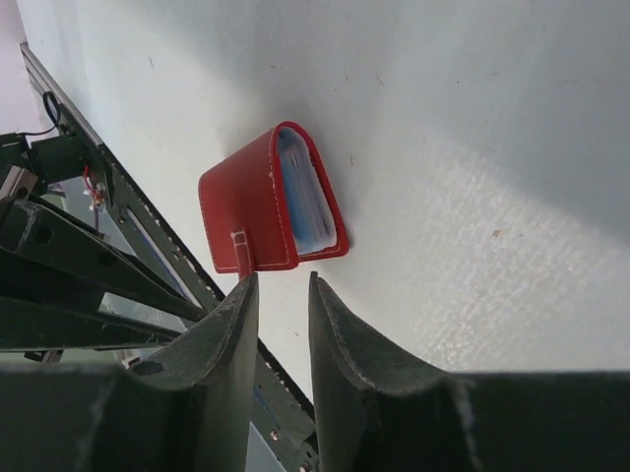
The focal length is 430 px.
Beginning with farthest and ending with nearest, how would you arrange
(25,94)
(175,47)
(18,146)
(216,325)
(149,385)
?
(25,94)
(18,146)
(175,47)
(216,325)
(149,385)

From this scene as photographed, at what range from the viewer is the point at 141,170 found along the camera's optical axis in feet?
1.496

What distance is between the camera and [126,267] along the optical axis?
0.197 meters

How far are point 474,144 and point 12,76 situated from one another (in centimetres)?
88.8

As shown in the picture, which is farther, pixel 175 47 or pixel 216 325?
pixel 175 47

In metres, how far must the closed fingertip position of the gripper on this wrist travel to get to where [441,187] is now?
0.077

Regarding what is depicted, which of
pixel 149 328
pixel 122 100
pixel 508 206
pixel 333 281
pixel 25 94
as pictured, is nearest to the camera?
pixel 508 206

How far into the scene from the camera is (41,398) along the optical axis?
3.0 cm

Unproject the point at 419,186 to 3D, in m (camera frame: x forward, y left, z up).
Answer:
(0.183, -0.044, 0.021)

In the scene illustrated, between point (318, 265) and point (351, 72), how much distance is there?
116 millimetres

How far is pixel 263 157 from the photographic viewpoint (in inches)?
8.43

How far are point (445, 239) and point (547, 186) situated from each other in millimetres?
48

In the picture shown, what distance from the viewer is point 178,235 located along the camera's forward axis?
43.5 centimetres

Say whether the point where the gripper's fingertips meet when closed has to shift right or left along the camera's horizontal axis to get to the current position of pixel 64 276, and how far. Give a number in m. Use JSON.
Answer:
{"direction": "left", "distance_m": 0.103}

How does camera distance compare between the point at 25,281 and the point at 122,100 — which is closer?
the point at 25,281

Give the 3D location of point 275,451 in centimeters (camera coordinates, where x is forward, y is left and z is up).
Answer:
(41.7, 4.0, -21.4)

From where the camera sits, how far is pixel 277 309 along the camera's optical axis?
32.2 centimetres

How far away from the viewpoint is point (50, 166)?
55.6 centimetres

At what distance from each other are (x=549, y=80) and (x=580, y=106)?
0.48 inches

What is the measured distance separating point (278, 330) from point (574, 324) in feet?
0.721

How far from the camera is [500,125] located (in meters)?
0.149

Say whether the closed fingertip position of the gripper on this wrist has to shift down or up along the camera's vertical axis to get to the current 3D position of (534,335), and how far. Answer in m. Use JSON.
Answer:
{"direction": "down", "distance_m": 0.021}

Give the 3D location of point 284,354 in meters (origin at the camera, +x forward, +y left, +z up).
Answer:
(0.340, 0.025, -0.095)

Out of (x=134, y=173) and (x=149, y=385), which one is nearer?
(x=149, y=385)

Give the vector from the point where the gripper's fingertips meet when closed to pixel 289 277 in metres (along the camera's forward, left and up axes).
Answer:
(0.143, 0.006, -0.012)

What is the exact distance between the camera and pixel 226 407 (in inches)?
2.72

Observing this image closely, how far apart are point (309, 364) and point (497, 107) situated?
226 millimetres
